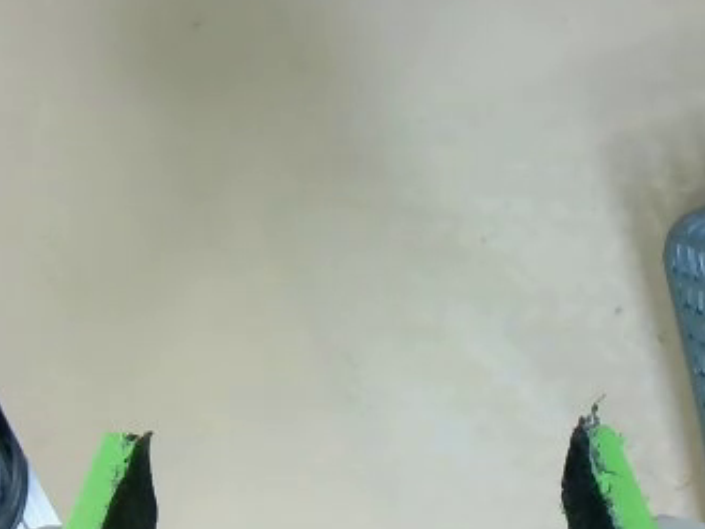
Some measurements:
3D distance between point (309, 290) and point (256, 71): 0.093 meters
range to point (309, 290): 0.323 meters
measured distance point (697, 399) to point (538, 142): 0.144 meters
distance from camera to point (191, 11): 0.300 meters
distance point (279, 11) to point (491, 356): 0.171 meters
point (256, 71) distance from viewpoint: 0.306 meters
